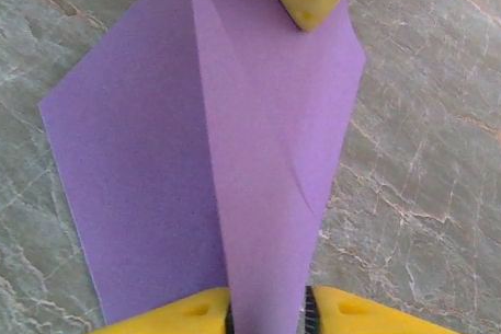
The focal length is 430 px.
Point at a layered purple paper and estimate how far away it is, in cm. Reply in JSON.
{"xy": [161, 130], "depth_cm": 13.9}
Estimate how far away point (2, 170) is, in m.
0.115
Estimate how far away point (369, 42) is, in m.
0.210
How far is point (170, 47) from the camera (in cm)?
15.6
